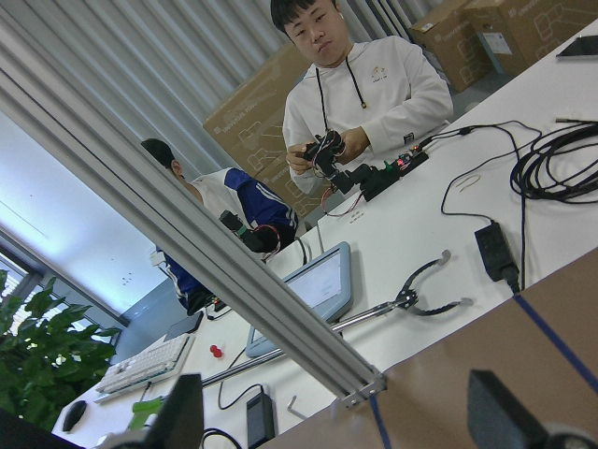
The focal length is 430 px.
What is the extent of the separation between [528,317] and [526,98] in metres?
0.669

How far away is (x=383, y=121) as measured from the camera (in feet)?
4.412

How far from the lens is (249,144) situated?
2.868 m

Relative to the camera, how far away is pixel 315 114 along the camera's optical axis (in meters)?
1.481

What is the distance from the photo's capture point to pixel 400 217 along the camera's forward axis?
3.291 ft

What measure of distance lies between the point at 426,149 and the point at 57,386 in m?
2.550

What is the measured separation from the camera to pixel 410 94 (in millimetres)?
1409

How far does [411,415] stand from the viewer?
54.4 centimetres

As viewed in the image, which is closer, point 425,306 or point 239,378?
point 425,306

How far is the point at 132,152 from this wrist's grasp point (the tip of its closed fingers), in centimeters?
33.6

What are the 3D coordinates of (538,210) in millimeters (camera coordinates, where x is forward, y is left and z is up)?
(748, -409, 25)

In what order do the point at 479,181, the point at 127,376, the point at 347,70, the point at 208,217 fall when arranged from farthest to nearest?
the point at 347,70 > the point at 127,376 > the point at 479,181 > the point at 208,217

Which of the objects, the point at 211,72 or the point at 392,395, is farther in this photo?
the point at 211,72

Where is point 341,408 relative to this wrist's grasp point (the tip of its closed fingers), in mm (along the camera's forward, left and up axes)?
(461, -46, -205)

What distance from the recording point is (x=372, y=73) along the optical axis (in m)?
1.410

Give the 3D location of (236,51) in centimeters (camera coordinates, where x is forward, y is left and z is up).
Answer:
(307.9, 45.4, 122.2)

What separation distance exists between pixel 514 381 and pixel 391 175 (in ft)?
2.359

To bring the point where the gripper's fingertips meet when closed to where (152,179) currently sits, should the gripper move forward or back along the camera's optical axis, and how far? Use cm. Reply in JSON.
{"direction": "forward", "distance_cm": 27.0}

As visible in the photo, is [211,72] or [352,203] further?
[211,72]

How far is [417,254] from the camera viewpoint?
2.861 ft

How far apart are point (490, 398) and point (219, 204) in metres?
1.489

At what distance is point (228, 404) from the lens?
3.032 feet

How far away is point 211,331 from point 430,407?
0.780m

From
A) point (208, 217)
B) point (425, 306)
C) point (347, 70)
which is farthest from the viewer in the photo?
point (347, 70)

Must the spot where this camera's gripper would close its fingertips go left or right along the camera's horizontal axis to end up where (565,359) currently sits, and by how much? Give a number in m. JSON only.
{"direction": "right", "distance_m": 0.277}

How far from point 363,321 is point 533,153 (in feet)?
1.509

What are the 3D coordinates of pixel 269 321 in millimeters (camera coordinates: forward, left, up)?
(522, 38, -116)
